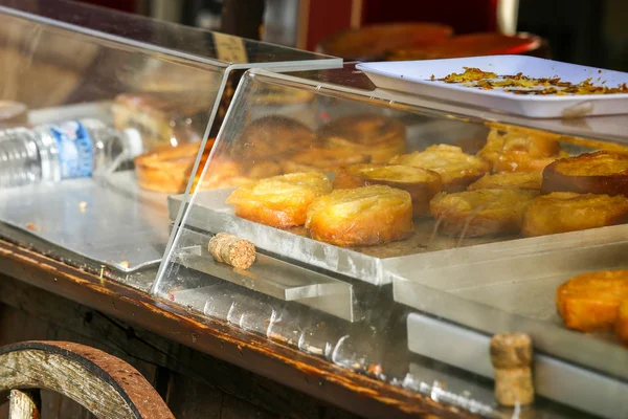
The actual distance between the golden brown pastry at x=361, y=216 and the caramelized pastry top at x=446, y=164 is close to 11.4 centimeters.
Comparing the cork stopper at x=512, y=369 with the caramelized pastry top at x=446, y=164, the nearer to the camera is the cork stopper.
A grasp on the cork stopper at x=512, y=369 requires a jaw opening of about 2.5 centimeters.
